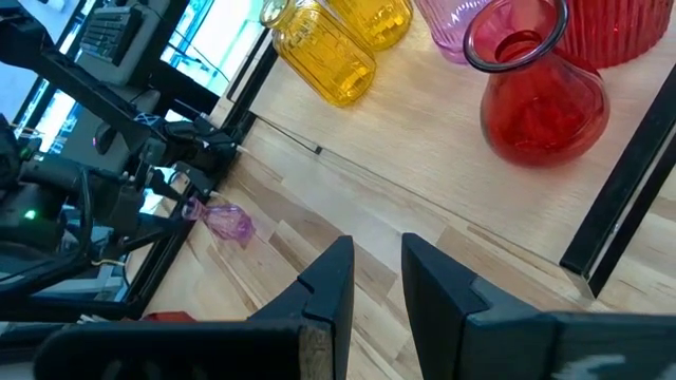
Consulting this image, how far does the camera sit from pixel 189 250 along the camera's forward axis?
0.695 m

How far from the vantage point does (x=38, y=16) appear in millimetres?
2364

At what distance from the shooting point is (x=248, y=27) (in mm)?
2727

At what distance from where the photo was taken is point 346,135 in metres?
0.335

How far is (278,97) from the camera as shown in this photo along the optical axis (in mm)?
424

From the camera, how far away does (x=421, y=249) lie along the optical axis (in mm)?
92

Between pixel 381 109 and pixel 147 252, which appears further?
pixel 147 252

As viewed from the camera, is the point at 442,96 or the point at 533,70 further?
the point at 442,96

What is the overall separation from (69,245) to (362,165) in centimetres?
40.3

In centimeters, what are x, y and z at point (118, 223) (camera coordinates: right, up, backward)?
(-29.5, -4.2, -44.2)

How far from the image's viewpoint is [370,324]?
414mm

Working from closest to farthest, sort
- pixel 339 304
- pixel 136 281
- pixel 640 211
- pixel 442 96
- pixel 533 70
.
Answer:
1. pixel 339 304
2. pixel 533 70
3. pixel 640 211
4. pixel 442 96
5. pixel 136 281

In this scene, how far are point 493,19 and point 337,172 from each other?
0.379m

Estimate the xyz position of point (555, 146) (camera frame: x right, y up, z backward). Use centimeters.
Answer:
(11.4, 2.4, -18.6)

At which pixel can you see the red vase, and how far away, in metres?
[541,100], 0.168 metres

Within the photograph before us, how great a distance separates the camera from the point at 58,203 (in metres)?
0.403

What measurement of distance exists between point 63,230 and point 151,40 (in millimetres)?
677

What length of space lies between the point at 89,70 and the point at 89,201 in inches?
33.02
